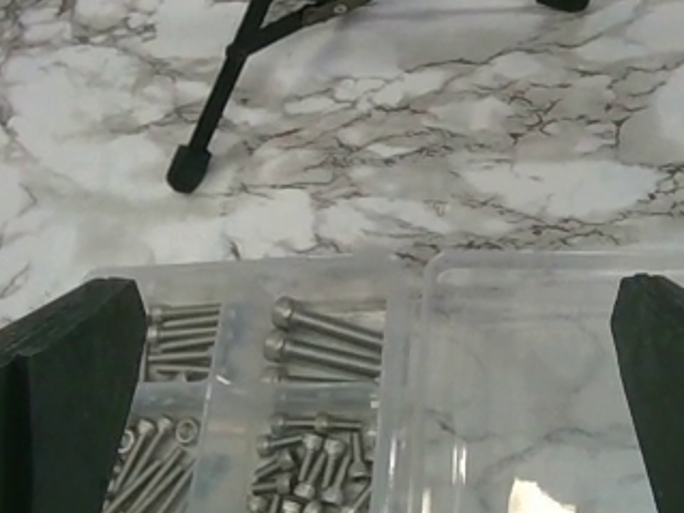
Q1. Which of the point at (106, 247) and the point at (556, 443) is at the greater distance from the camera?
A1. point at (106, 247)

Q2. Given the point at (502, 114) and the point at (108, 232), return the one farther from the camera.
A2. point at (108, 232)

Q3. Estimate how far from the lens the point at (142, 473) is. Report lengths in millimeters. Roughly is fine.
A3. 335

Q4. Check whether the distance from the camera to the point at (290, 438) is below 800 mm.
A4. yes

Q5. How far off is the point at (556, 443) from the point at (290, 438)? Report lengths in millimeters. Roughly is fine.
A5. 97

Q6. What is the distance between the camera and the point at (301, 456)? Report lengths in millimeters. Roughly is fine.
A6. 314

